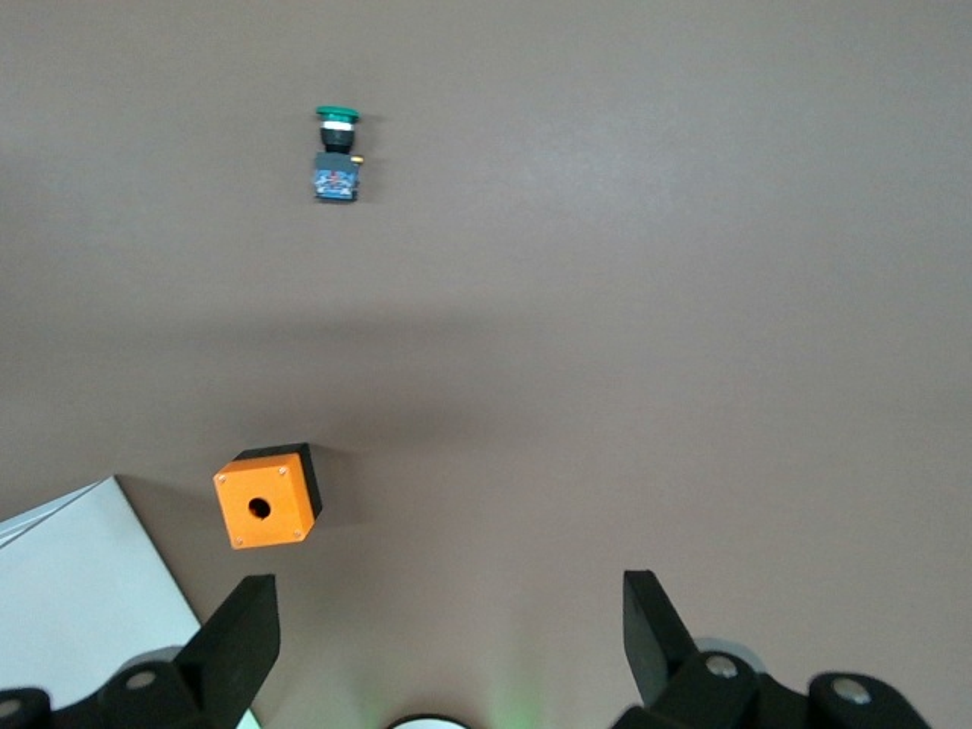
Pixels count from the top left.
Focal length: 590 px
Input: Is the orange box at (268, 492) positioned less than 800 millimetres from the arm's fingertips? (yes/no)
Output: yes
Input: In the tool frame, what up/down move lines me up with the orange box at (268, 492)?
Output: down 103 millimetres
